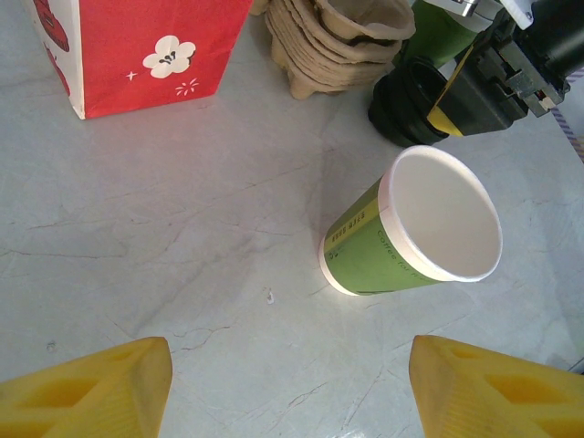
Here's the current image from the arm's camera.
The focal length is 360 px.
- To aim straight at the red bag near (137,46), how far up or down in the gripper's frame should the gripper travel?
(A) 7.3cm up
(B) 7.3cm down
- A
- Would you need to slide right to line up with the red bag?
(A) No
(B) Yes
- A
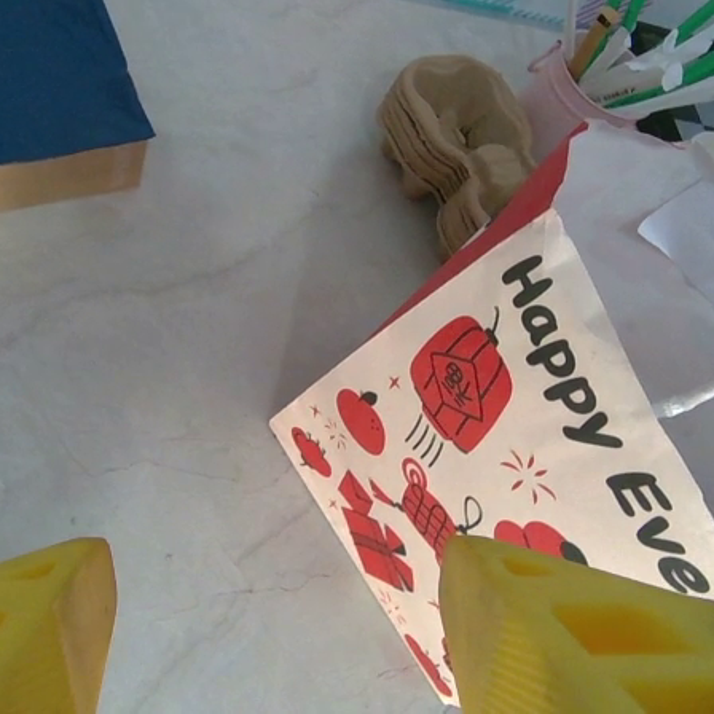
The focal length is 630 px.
- Would you need to slide right to line up with the bag near (536,413)?
(A) No
(B) Yes
- B
